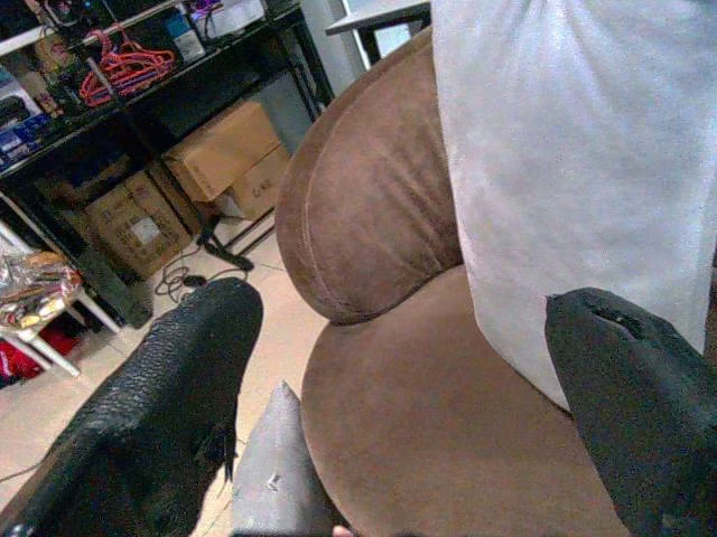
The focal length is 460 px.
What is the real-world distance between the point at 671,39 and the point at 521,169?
13.2cm

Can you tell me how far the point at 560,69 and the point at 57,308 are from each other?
5.720 feet

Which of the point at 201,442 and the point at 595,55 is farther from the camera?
the point at 595,55

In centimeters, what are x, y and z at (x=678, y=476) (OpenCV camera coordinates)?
(4.4, 2.9, 6.5)

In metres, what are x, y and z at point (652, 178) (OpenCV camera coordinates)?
(0.181, -0.058, 0.286)

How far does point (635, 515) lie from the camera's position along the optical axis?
2.95 inches

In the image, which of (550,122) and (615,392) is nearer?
(615,392)

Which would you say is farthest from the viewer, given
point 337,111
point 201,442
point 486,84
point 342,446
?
point 337,111

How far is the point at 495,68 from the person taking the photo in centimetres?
34.0

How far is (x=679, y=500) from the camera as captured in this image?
67 millimetres

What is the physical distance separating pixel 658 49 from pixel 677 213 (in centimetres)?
10.5

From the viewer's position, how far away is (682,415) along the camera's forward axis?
0.063 metres

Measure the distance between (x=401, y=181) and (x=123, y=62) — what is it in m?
1.237

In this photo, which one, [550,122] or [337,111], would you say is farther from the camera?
[337,111]

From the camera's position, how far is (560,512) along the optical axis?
44.1 centimetres

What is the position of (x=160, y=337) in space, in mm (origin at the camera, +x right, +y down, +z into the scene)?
(-32, 11, 71)

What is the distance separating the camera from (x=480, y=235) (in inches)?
17.79

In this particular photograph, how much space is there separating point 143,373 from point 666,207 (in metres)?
0.326

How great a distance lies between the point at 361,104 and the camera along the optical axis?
69.9cm

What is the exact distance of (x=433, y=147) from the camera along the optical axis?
69.8cm

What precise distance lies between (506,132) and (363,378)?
0.412 m

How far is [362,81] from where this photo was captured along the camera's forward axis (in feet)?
2.389

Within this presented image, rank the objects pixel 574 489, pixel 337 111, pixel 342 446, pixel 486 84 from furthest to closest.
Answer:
1. pixel 337 111
2. pixel 342 446
3. pixel 574 489
4. pixel 486 84
